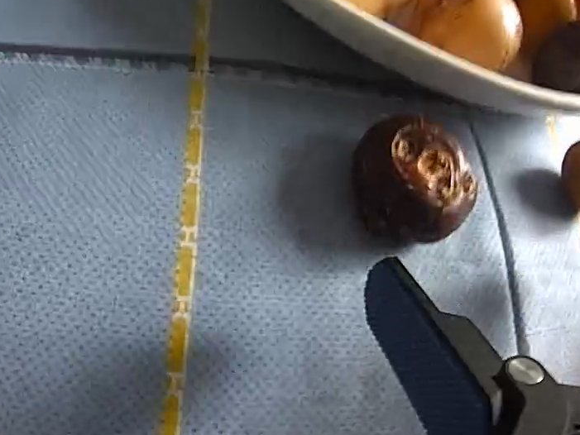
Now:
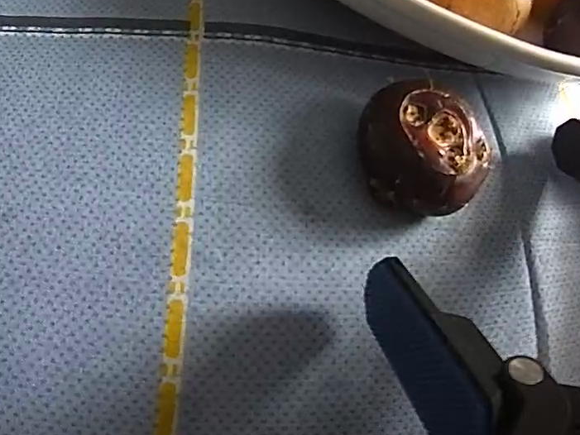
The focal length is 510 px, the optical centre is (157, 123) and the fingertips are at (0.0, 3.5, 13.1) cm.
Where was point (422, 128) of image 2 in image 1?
[412, 162]
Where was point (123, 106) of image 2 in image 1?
[132, 134]
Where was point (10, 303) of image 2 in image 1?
[22, 317]
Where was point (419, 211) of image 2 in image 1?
[408, 239]
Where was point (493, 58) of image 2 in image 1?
[483, 94]
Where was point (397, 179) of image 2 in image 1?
[388, 209]
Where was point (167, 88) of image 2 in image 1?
[173, 119]
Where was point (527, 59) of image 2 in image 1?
[515, 95]
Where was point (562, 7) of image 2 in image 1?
[550, 43]
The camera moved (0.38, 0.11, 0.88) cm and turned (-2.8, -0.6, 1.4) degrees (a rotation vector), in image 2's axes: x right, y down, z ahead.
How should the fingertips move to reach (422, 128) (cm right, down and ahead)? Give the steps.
Match in image 1: (412, 162)
Lens distortion: too large to triangulate
Estimated depth ~ 12.2 cm
Right of the camera ~ 7.0 cm
Down from the camera ~ 0.1 cm
Offset = (right, down, depth) - fingertips = (7.0, 0.1, 12.2) - (0.0, 3.5, 13.1) = (7.0, -3.4, -0.9) cm
Is that point where the fingertips would close? no
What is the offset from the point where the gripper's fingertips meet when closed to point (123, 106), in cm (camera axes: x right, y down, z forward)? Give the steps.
Match in image 1: (132, 134)
Lens distortion: small
Corrected for the turn = (132, 134) rotated by (2.8, 0.6, -1.4) degrees = (137, 110)
Disparity in x = 137 - 123 = 14 px
Pixels from centre = 137 - 157 = -20 px
Depth = (focal length * move right - pixels from centre * move ahead) / disparity = (510 * 0.38 - (-20) * 0.88) / 14 = (193.8 - (-17.6)) / 14 = 211.4 / 14 = 15.1 cm
Right of the camera = (x - centre x) * depth / focal length = (123 - 157) * 15.1 / 510 = -1.0 cm
Down from the camera = (y - centre y) * depth / focal length = (106 - 123) * 15.1 / 510 = -0.5 cm
Offset = (right, down, depth) - fingertips = (-1.0, -0.5, 15.1) - (0.0, 3.5, 13.1) = (-1.0, -4.0, 2.0) cm
Is that point where the fingertips would close? no
